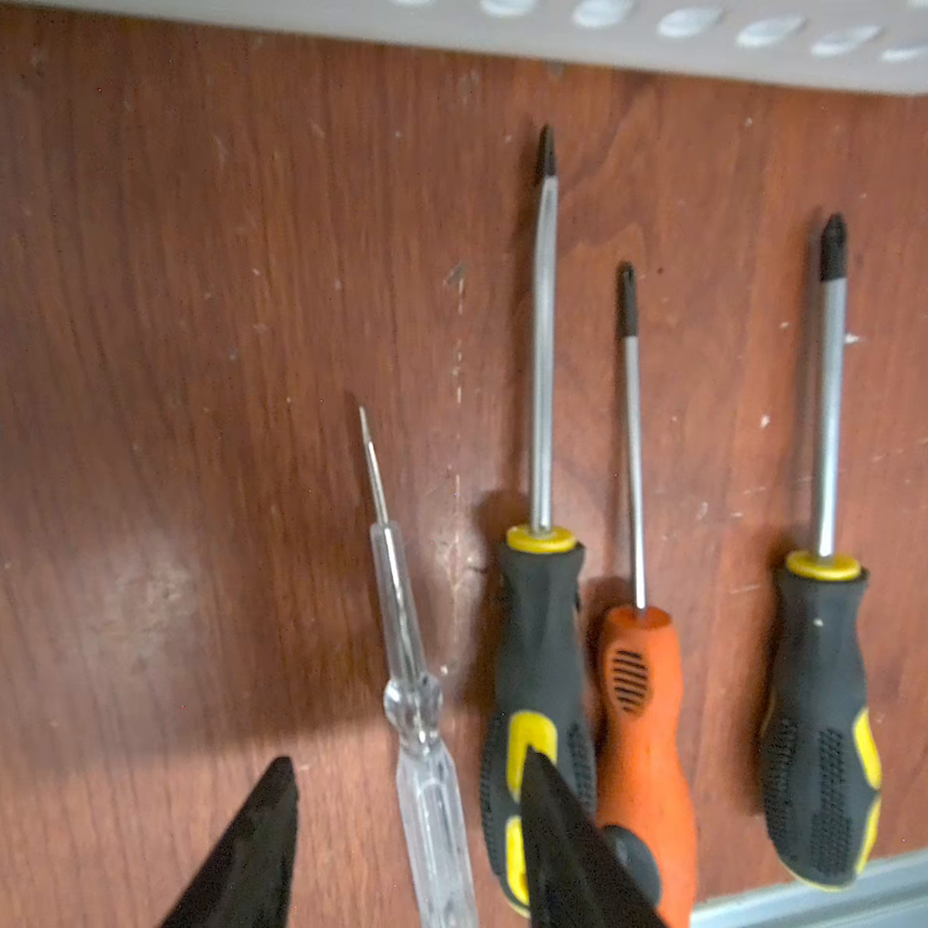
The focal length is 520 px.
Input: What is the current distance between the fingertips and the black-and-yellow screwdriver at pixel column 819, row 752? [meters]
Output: About 0.109 m.
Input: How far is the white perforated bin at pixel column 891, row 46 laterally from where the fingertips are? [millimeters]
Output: Right: 96 mm.
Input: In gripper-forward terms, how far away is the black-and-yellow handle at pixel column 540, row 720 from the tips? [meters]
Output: About 0.016 m.
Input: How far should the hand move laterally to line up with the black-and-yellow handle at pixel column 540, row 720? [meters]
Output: Right: 0.028 m.
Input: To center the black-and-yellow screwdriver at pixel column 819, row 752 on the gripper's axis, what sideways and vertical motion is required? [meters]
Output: Right: 0.102 m, down: 0.027 m.
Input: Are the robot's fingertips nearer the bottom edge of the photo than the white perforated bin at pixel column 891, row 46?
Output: Yes.
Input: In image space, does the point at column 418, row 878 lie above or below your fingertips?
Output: Below.
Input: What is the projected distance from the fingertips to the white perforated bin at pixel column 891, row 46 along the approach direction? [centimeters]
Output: About 6.5 cm.
